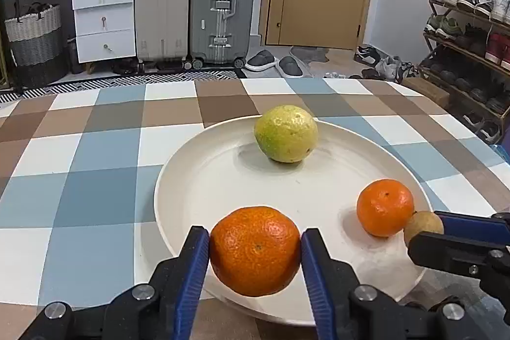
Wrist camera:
> i need the depth for the checked cloth
Report lengths in mm. Roughly is fine. Answer in a sentence.
The checked cloth lies at roughly 218 millimeters from the camera.
> Does a 34 millimeters opening suffice to grasp the yellow-green fruit across its width? (Y/N)
N
> what's the real distance the checked cloth at column 33, row 203 to the plate at column 213, row 163
Report lengths in mm. Roughly is fine. Answer in a sentence.
In the real scene, the checked cloth and the plate are separated by 177 millimeters, point to point.
> distance the yellow-green fruit at column 286, row 133 and the small orange at column 385, row 207
Report lengths in mm. Roughly is fine. Answer in a sentence.
A string stretched from the yellow-green fruit to the small orange would measure 106 millimeters.
> Give the depth of the plate relative to the camera. Report lengths in mm. Roughly is fine. Answer in a sentence.
The range from the camera to the plate is 272 millimeters.
